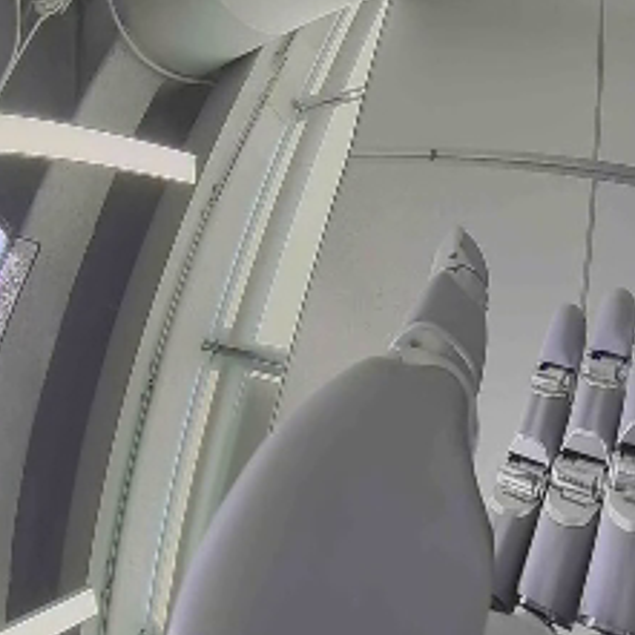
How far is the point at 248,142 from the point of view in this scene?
214.5 cm

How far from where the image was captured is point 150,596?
175.0cm

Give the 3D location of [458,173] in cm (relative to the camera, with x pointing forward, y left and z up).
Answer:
(112.7, -41.5, 36.7)

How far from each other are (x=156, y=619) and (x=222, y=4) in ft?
7.52

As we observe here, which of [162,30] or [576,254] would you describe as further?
[162,30]

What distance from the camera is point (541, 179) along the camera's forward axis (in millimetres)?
949

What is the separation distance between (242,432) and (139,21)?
1.75 metres

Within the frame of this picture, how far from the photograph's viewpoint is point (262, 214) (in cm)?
215.1

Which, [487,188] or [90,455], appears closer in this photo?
[487,188]

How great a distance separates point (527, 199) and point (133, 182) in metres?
2.01

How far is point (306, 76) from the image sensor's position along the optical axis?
2.38 m

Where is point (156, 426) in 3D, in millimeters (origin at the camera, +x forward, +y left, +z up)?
(1839, 797, -394)

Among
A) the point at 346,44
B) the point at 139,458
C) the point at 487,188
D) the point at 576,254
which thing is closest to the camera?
the point at 576,254

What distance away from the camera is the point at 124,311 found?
1956 millimetres

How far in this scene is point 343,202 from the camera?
1388mm

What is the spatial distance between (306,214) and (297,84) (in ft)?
2.71

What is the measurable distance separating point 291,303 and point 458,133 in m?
0.97

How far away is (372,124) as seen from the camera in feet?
4.68

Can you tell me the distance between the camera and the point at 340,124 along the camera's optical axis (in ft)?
6.70

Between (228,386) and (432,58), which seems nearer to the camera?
(432,58)

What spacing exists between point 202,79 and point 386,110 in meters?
1.46

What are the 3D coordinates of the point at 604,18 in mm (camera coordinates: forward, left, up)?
(953, -889, 876)

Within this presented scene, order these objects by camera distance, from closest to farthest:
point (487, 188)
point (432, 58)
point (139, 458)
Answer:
1. point (487, 188)
2. point (432, 58)
3. point (139, 458)
